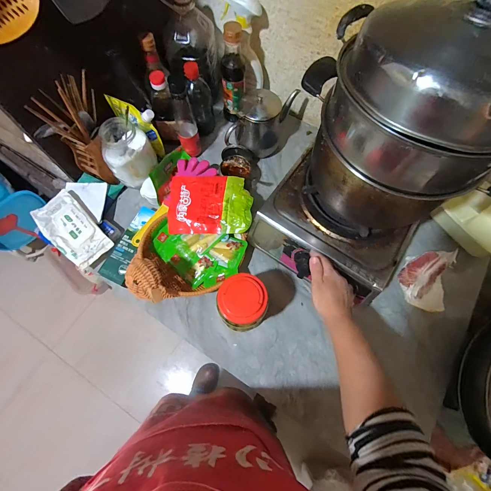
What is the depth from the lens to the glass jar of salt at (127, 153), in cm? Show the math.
Opposite edges: (104, 121), (146, 179)
Actual span across the line of sight: about 16.8 cm
Span in pixels = sqrt((146 - 104)^2 + (179 - 121)^2) = 72 px
Focal length: about 270 px
Depth = focal length * actual span / span in pixels = 270 * 16.8 / 72 = 63.0 cm
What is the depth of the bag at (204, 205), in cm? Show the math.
Opposite edges: (168, 204), (252, 204)
Actual span across the line of sight: about 19.6 cm
Span in pixels = 252 - 168 = 84 px
Depth = focal length * actual span / span in pixels = 270 * 19.6 / 84 = 63.0 cm
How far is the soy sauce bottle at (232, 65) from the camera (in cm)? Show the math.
Opposite edges: (232, 21), (232, 121)
Actual span across the line of sight: about 25.8 cm
Span in pixels = 121 - 21 = 100 px
Depth = focal length * actual span / span in pixels = 270 * 25.8 / 100 = 69.7 cm
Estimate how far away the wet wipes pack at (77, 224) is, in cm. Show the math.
Opposite edges: (49, 201), (97, 259)
Actual span across the line of sight: about 17.5 cm
Span in pixels = sqrt((97 - 49)^2 + (259 - 201)^2) = 75 px
Depth = focal length * actual span / span in pixels = 270 * 17.5 / 75 = 63.0 cm
